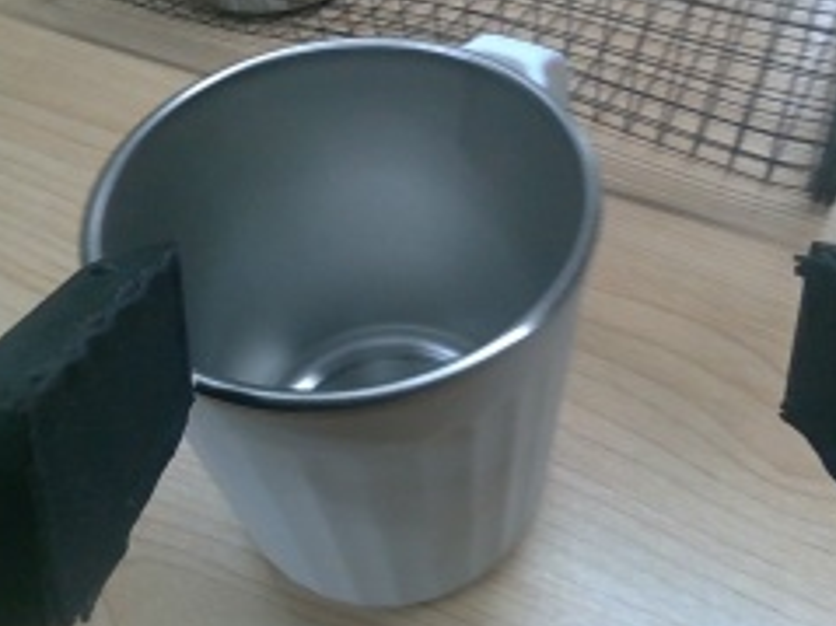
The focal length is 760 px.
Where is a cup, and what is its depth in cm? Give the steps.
Position in the image: (365, 176)
Endpoints: (342, 43), (342, 599)
Size in the image = 599 − 43 = 556 px
True size ≈ 11.8 cm
Distance from the camera = focal length × true size / size in the image = 760 × 11.8 / 556 = 16.1 cm
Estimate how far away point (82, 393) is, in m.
0.066
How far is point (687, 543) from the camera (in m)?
0.185
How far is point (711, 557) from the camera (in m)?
0.183
